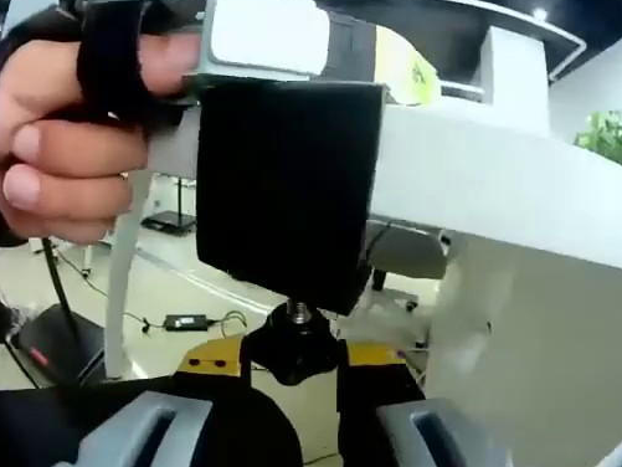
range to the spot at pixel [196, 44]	5 centimetres
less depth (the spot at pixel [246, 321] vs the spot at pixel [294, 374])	The spot at pixel [294, 374]
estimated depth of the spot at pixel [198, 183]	7 centimetres
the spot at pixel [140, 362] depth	73 centimetres
